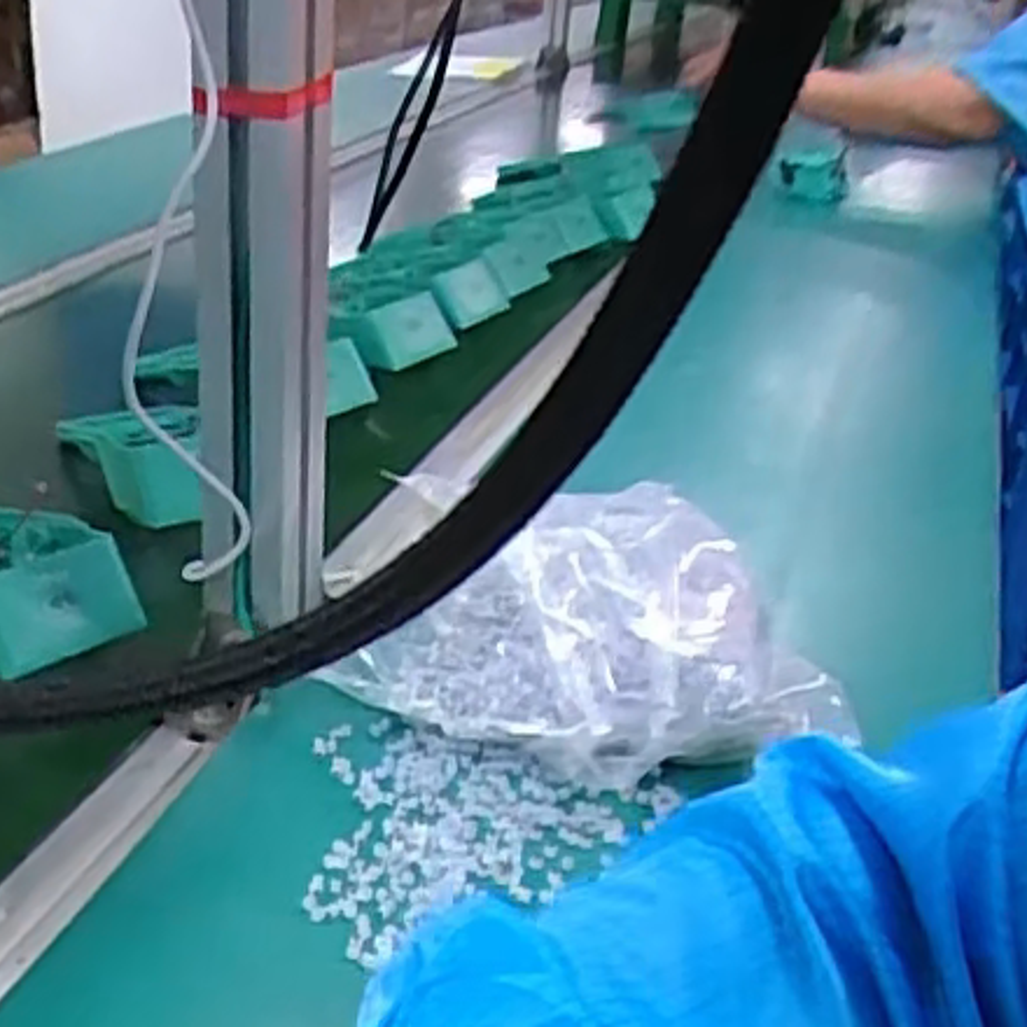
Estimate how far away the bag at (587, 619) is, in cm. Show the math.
Opposite edges: (316, 678), (757, 591)
True size ≈ 20.2 cm
Size in pixels = sqrt((757 - 316)^2 + (678 - 591)^2) = 449 px
Focal length ≈ 1320 px
Depth = focal length * true size / size in pixels = 1320 * 20.2 / 449 = 59.4 cm
